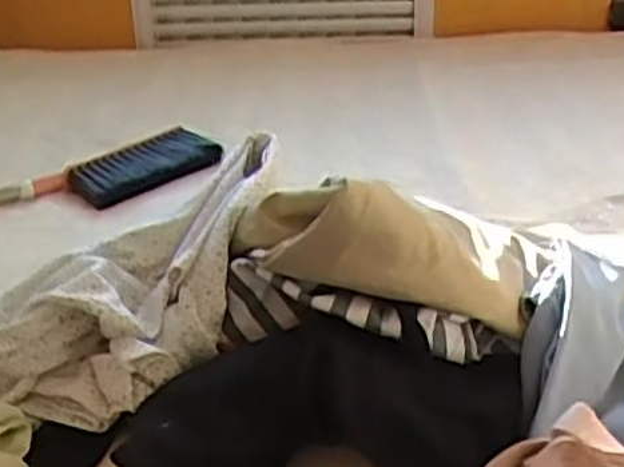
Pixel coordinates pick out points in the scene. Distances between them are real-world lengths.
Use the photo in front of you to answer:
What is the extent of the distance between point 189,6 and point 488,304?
81.4 cm

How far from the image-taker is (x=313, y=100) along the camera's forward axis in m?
1.141

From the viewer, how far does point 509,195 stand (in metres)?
1.029

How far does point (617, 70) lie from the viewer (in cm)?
120.5

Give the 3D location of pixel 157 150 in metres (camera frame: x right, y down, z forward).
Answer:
(-0.181, -0.098, 1.023)

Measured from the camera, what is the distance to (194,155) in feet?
3.426

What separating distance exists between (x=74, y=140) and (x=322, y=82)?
342mm

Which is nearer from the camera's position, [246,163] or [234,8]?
[246,163]

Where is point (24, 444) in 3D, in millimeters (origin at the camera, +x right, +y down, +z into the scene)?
(-209, 154, 634)

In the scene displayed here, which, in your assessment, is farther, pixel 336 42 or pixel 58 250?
pixel 336 42

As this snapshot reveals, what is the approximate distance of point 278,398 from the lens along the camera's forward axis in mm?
604

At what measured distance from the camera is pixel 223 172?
2.416 feet

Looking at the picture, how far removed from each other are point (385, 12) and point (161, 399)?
0.804 m

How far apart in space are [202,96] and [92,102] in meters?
0.149

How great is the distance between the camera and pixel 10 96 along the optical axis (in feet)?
3.740

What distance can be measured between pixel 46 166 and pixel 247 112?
0.268 metres

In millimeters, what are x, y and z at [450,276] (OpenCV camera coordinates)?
(100, 31, 639)

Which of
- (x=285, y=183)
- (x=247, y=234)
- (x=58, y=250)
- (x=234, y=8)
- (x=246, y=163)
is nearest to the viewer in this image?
(x=247, y=234)

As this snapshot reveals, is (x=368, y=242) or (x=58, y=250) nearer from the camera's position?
(x=368, y=242)

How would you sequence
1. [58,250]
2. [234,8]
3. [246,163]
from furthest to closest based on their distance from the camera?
1. [234,8]
2. [58,250]
3. [246,163]

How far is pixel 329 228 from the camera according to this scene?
60.5 centimetres

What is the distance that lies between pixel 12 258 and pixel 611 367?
59.4 centimetres

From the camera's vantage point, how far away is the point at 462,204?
3.396 feet
